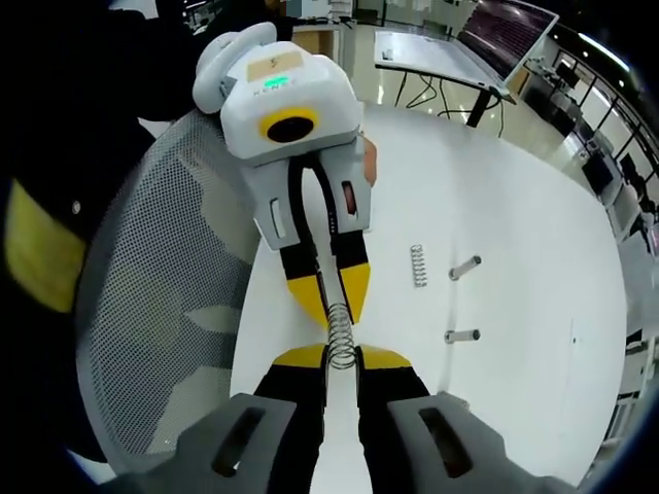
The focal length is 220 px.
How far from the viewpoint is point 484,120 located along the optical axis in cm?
175.2

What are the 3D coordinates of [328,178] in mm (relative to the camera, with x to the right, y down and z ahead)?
(-6, -47, 137)

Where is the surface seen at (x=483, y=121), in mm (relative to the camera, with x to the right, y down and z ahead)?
(1660, -1468, 1738)

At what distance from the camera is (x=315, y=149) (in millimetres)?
129

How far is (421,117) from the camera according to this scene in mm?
389

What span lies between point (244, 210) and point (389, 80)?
8.691ft

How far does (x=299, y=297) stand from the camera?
0.489ft

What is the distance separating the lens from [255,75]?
2.66 inches

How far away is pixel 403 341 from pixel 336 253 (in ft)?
0.491

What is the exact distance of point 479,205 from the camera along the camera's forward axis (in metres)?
0.300

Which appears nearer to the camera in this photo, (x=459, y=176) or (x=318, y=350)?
(x=318, y=350)

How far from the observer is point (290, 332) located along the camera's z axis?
0.231m

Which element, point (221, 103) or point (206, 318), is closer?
point (221, 103)

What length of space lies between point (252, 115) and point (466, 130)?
0.509 meters

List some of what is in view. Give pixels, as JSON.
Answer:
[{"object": "spring", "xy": [339, 338]}]

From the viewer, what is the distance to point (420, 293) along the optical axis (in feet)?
0.812

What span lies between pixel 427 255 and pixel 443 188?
12.5cm

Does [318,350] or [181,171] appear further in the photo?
[181,171]
